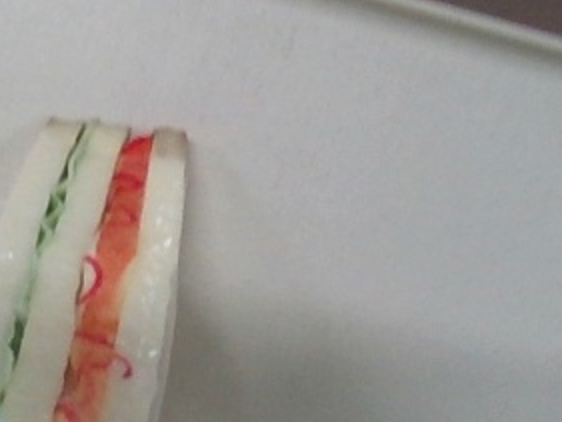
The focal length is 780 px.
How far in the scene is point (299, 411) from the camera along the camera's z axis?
0.26m

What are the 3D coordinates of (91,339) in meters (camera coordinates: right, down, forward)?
(-0.047, 0.032, 0.187)

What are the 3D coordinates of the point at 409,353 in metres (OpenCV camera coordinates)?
(0.042, 0.048, 0.269)

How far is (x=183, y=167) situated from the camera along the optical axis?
230mm

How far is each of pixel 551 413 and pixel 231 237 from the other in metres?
0.12

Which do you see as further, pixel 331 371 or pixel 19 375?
pixel 331 371

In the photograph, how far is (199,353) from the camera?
25.7 cm

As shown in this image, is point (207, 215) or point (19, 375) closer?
point (19, 375)

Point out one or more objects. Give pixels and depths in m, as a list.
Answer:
- wrapped sandwich (71, 359): 0.184 m
- tray (459, 221): 0.267 m

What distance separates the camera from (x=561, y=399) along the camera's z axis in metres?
0.28

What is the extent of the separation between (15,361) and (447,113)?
0.16 meters

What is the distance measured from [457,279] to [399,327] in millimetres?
25

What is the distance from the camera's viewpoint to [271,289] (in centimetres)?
25.9

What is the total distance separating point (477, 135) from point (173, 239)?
0.369 feet

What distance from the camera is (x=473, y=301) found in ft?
0.89

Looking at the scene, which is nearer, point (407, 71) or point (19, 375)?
point (19, 375)

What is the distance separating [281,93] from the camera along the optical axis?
10.02 inches

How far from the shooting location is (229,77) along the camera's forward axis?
0.25 metres
